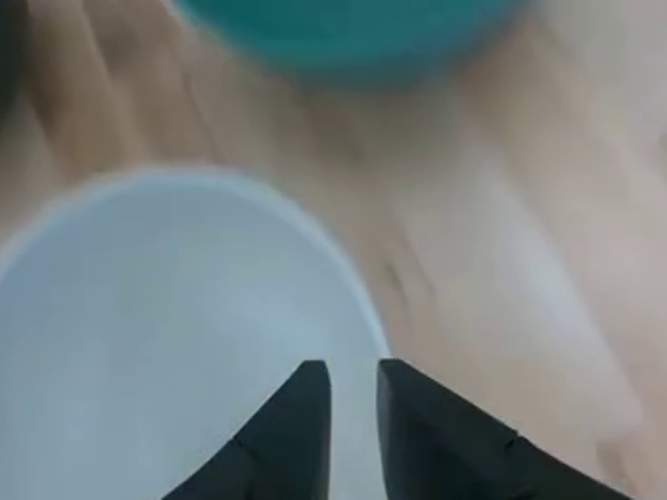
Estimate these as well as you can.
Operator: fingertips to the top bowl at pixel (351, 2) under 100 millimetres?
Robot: No
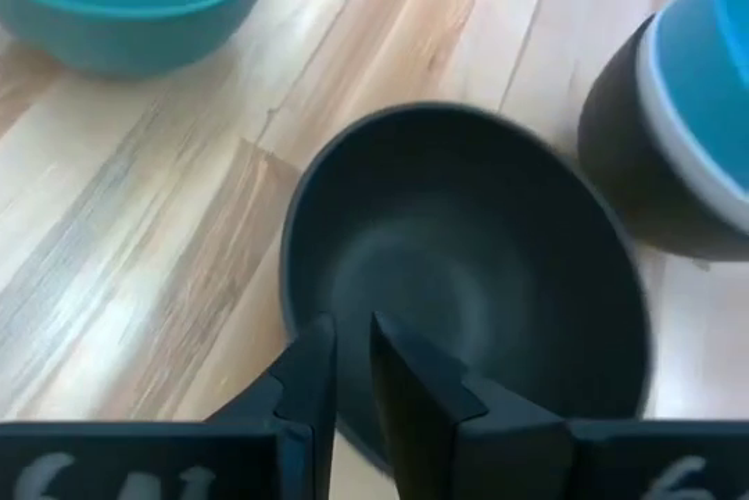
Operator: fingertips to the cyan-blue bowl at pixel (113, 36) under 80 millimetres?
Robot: No
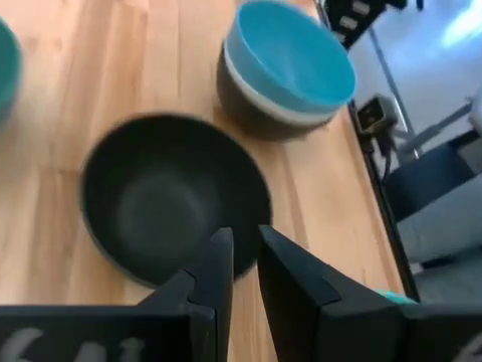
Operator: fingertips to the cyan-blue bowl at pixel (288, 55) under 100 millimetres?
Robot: No
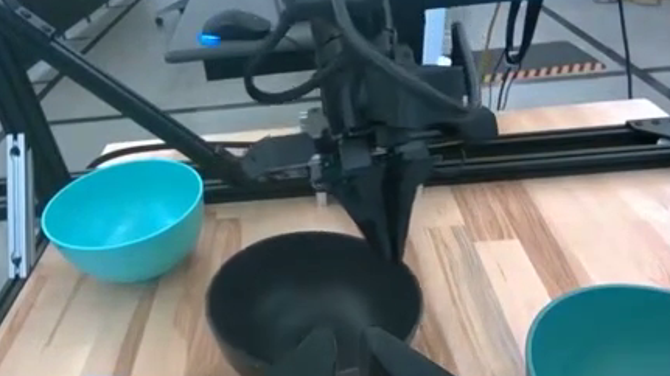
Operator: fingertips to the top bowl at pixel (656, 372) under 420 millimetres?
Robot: Yes
